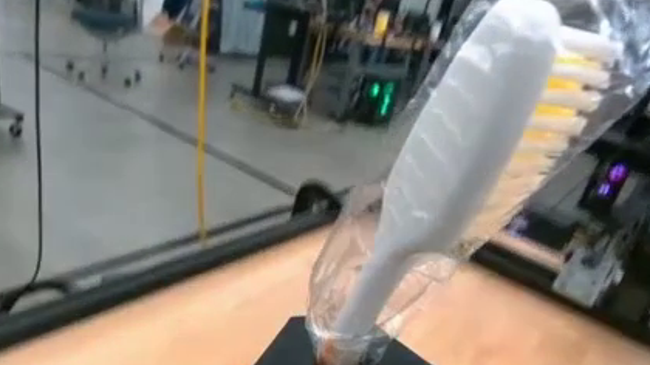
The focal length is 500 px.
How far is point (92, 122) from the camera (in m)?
3.50
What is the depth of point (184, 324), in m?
0.46
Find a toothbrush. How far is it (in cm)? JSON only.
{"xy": [500, 119], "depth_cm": 7.0}
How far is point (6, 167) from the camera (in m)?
2.63
